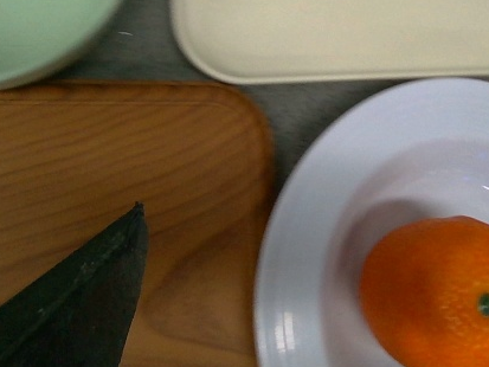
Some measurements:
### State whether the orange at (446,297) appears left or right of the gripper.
right

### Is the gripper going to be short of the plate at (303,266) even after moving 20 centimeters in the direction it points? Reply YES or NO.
NO

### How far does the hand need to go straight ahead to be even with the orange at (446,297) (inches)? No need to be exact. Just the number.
2

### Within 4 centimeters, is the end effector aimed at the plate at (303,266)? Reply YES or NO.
NO

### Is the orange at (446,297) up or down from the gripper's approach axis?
down

